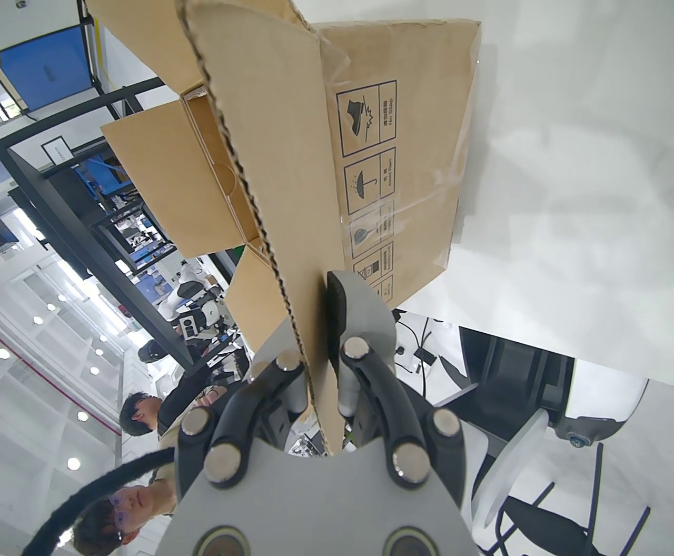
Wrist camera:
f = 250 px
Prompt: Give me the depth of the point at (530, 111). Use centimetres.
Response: Approximately 19.9 cm.

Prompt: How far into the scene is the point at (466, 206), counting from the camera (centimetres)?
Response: Around 30.0 cm.

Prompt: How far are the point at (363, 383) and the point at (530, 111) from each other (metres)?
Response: About 0.277 m.

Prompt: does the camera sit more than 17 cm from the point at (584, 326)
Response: yes

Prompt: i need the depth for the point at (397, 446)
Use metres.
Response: Looks like 0.063 m.

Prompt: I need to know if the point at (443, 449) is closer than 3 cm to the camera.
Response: no

